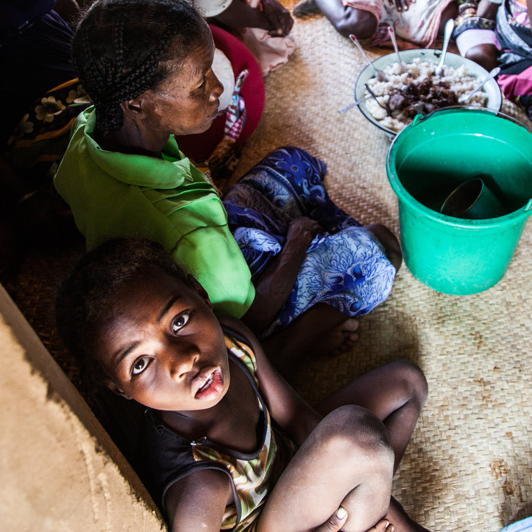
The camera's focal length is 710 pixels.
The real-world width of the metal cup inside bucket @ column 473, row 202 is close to 0.3 feet.
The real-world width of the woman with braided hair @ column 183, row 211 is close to 1.2 feet.
